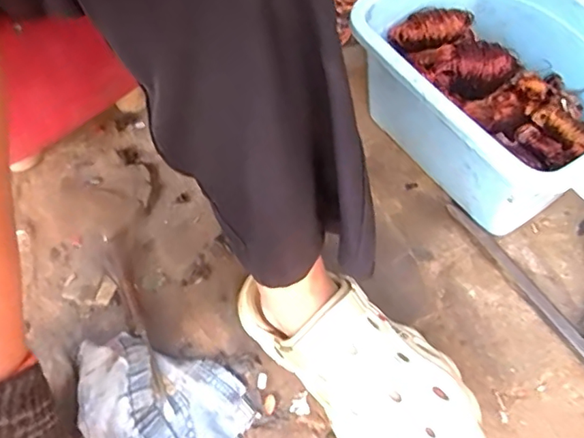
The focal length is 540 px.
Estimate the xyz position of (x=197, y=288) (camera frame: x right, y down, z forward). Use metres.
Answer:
(-0.102, 0.075, 0.584)

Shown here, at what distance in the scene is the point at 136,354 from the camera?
52.6cm

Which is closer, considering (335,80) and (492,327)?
(335,80)

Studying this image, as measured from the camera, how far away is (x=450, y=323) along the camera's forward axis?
545 millimetres

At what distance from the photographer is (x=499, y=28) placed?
23.67 inches

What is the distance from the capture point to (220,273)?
1.925ft

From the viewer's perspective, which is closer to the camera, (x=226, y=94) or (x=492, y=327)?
(x=226, y=94)

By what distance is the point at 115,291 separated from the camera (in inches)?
23.03

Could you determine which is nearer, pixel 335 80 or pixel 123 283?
pixel 335 80

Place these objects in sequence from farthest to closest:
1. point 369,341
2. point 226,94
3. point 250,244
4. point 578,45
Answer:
point 578,45 > point 369,341 > point 250,244 > point 226,94

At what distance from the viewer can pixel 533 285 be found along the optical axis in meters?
0.54

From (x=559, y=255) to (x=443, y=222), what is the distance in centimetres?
12.3

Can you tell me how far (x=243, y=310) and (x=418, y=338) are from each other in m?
0.17

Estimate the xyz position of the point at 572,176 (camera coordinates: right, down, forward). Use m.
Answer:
(0.233, -0.035, 0.441)

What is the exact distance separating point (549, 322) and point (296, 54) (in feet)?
1.36

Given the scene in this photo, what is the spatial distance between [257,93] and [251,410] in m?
0.37

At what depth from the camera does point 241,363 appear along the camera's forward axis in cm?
54.9

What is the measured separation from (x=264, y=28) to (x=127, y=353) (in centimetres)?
39.2

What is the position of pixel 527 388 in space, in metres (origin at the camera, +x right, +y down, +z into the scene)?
(0.223, 0.160, 0.510)

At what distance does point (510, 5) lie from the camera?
0.58m

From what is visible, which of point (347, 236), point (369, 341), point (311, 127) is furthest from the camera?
point (369, 341)

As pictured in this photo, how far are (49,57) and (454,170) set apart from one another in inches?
16.25

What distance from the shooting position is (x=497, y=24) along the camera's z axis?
1.974 feet
